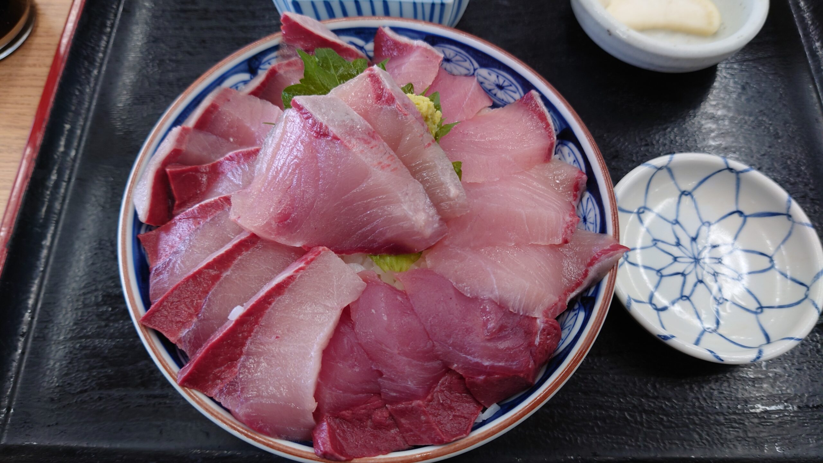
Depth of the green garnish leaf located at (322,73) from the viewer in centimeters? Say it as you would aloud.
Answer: Twenty-one centimetres
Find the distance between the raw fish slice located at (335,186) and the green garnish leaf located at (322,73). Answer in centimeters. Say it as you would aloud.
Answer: Six centimetres
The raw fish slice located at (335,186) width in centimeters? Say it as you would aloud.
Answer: Five centimetres
